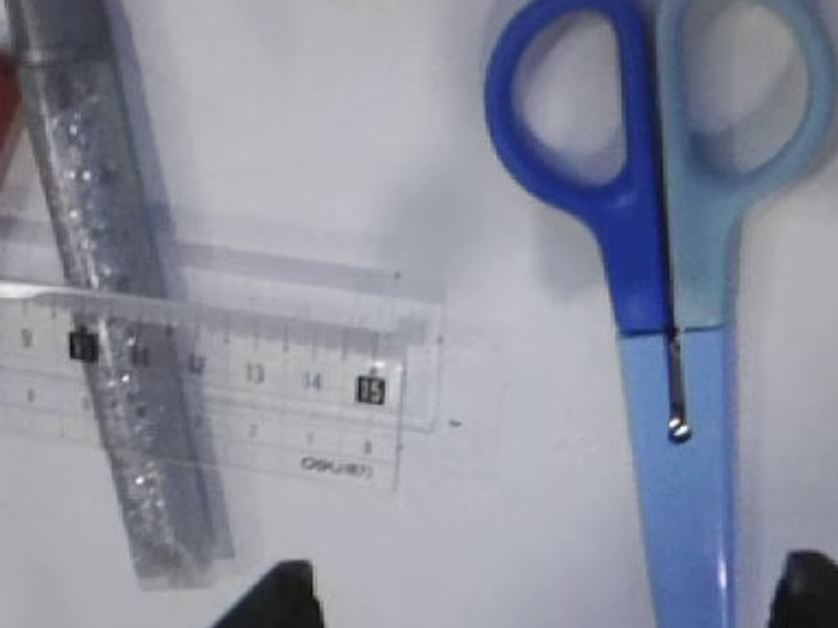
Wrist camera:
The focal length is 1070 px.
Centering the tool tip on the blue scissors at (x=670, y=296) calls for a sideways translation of 0.9 in right.
